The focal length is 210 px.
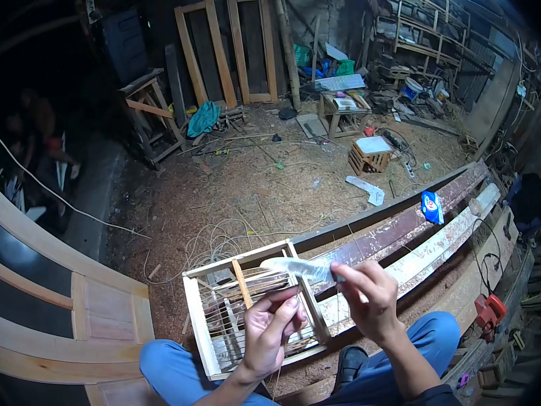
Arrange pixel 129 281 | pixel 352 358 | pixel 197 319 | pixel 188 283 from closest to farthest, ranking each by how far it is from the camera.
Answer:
pixel 197 319 → pixel 188 283 → pixel 352 358 → pixel 129 281

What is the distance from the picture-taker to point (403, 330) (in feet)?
0.732

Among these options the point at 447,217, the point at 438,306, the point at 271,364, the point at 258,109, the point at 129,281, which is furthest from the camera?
the point at 258,109

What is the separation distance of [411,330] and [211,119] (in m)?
2.204

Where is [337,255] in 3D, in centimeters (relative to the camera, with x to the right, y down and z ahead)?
(24.1, 18.7, 69.7)

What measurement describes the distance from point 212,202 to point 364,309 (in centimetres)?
143.6

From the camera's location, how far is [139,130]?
5.316 ft

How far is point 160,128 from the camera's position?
203.8 cm

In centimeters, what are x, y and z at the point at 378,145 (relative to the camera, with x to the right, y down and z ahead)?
(84.1, -45.2, 142.3)

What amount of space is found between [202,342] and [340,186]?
148.7cm

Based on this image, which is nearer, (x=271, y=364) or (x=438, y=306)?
(x=271, y=364)

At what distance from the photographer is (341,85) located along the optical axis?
2.160 m

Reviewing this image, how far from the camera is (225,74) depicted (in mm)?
2057

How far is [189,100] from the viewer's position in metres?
2.173

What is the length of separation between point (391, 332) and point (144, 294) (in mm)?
1406

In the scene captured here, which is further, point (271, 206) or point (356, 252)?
point (271, 206)

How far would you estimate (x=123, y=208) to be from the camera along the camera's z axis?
1.621 metres

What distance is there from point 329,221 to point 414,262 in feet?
2.512

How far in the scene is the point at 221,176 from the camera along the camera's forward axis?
169.9 cm

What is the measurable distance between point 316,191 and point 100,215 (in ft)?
6.296

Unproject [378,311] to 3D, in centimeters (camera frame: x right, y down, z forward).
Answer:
(13.6, 13.4, 20.8)

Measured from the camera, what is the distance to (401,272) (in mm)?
655

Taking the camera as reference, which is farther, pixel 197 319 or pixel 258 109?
pixel 258 109
